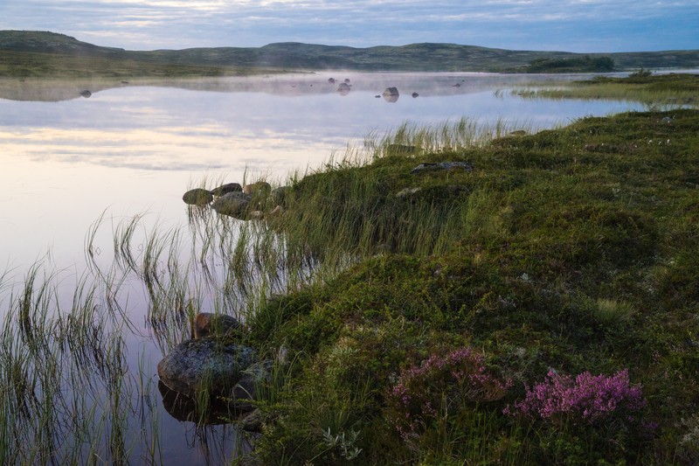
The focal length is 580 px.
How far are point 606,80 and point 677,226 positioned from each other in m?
52.9

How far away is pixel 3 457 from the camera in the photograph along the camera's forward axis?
4258 mm

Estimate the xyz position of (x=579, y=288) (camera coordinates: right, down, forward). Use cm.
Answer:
(272, 65, 687)

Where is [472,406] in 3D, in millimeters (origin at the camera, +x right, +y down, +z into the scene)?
(896, 1263, 4242)

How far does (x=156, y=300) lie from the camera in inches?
314

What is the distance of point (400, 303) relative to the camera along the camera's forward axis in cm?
603

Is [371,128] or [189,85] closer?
[371,128]

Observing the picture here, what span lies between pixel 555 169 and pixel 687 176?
8.92 feet

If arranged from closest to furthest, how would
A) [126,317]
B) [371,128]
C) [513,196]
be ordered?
[126,317] < [513,196] < [371,128]

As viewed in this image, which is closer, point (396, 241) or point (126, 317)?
point (126, 317)

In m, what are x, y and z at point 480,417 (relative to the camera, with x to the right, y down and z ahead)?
(0.91, 1.29, 4.07)

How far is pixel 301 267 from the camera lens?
962cm

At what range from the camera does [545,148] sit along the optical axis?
16219 millimetres

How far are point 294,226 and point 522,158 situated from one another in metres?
6.76

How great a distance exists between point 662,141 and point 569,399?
49.6ft

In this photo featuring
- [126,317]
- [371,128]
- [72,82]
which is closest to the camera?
[126,317]

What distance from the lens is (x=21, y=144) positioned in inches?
794

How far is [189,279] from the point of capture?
910 centimetres

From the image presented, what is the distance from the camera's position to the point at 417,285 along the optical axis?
250 inches

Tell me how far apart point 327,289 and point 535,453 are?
356cm

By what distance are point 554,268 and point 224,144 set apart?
55.4 ft

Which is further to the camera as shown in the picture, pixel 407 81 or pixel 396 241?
pixel 407 81

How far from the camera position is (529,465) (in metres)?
3.70
